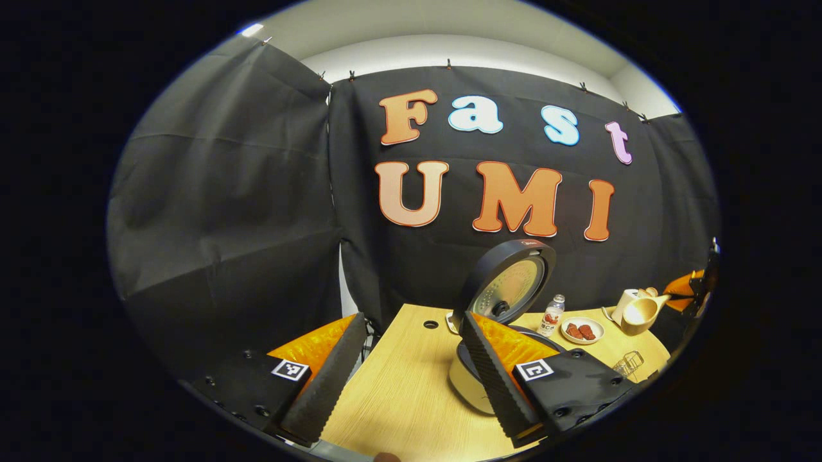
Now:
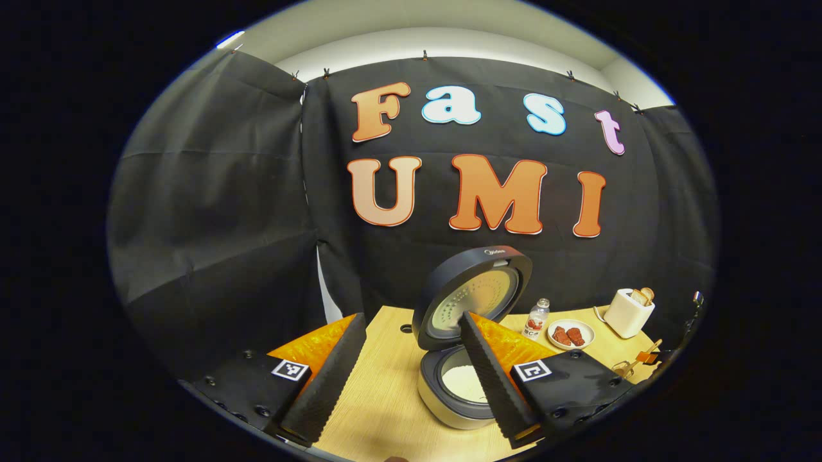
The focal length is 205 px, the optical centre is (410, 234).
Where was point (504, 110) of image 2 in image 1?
[524, 120]
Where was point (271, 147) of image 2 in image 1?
[301, 144]
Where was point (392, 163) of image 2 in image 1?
[420, 166]
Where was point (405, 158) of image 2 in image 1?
[433, 162]
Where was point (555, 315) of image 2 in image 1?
[566, 314]
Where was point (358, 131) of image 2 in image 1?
[387, 135]
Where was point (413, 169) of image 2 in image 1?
[441, 173]
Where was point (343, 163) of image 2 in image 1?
[371, 164]
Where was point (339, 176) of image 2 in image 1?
[364, 177]
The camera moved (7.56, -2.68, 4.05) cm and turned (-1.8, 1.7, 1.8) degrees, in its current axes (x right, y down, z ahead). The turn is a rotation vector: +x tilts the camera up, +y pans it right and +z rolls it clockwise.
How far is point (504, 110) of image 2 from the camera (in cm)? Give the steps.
In image 1: (524, 120)
Lens distortion: too large to triangulate
Depth by eye ≈ 60.1 cm
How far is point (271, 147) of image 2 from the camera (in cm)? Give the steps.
In image 1: (301, 144)
Lens distortion: too large to triangulate
Depth by eye ≈ 61.9 cm
